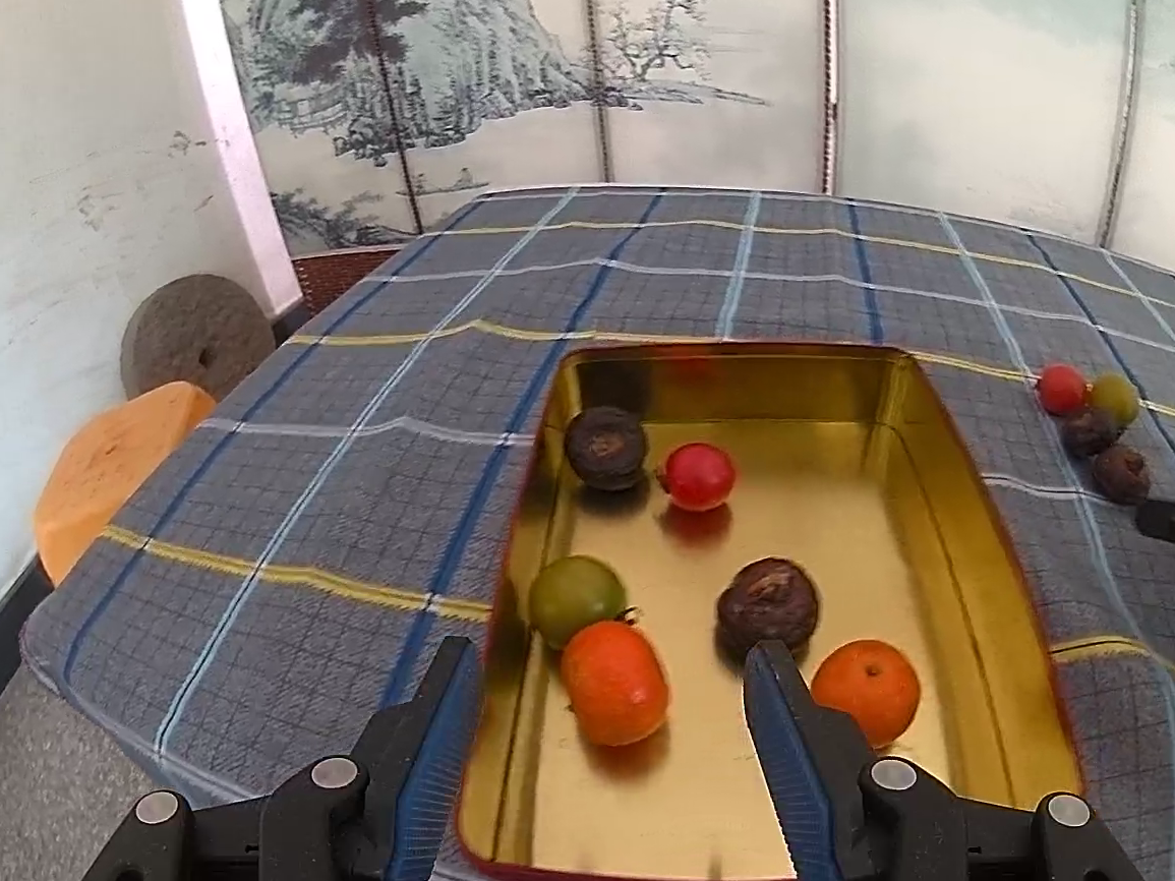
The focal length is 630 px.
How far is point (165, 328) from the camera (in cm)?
121.8
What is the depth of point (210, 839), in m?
0.061
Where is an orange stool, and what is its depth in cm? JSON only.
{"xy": [118, 450], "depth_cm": 68.0}
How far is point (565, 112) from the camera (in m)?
1.112
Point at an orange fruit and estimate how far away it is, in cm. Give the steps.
Location: (615, 684)
Edges: (594, 624), (636, 742)
Span in the image = √((636 - 594)² + (742 - 624)²) = 125 px
Actual span ≈ 4.0 cm
Distance = focal length · actual span / span in the image = 630 · 4.0 / 125 = 20.2 cm
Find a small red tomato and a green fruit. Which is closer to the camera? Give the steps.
Small red tomato: at (695, 473), depth ≈ 26.5 cm
Green fruit: at (576, 592), depth ≈ 21.4 cm
Depths: 21.4 < 26.5
Closer: green fruit
